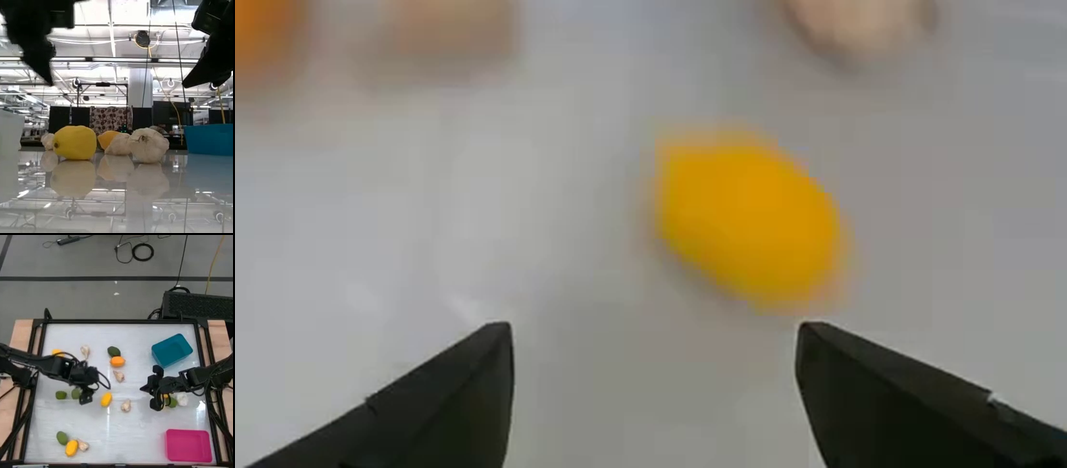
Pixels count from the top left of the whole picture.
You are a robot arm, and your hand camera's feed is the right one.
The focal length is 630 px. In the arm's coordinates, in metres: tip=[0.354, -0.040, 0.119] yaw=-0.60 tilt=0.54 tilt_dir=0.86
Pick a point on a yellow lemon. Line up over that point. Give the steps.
Yellow lemon: at (749, 222)
Where the gripper would land: (606, 365)
Gap right in the picture: about 0.043 m
Gap up in the picture: about 0.044 m
Picture right, in the arm's axes = (cos(yaw), sin(yaw)) = (cos(-0.60), sin(-0.60)) = (0.825, -0.565)
Picture up, in the arm's axes = (-sin(yaw), cos(yaw)) = (0.565, 0.825)
Move = gap right * picture right + gap up * picture up = 0.043 * (0.825, -0.565) + 0.044 * (0.565, 0.825) = (0.060, 0.012) m
New position = tip + move = (0.354, -0.040) + (0.060, 0.012) = (0.414, -0.028) m
Length of the move = sqrt(0.060^2 + 0.012^2) = 0.061 m
Lined up before the move (within 0.02 m)? 0.061 >= 0.02, so no
